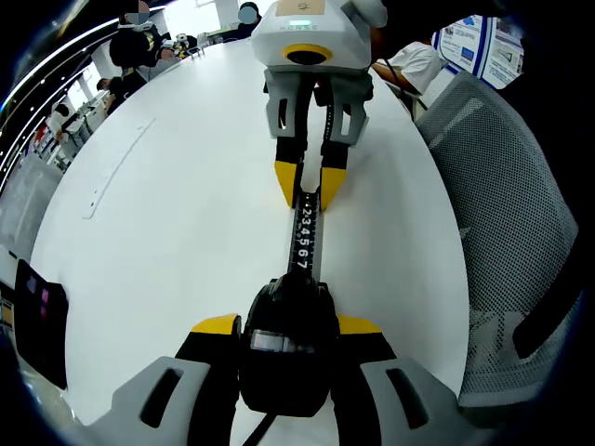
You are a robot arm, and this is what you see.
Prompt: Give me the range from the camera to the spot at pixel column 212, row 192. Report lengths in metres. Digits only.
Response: 0.225

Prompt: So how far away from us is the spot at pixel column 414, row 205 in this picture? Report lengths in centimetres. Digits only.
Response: 20.1

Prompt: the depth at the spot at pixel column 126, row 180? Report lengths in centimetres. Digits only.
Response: 25.7

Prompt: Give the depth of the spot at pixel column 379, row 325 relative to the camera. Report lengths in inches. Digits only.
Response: 5.9

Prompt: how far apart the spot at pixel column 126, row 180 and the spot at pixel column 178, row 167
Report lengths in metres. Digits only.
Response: 0.129

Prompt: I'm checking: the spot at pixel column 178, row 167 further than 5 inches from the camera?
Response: Yes.

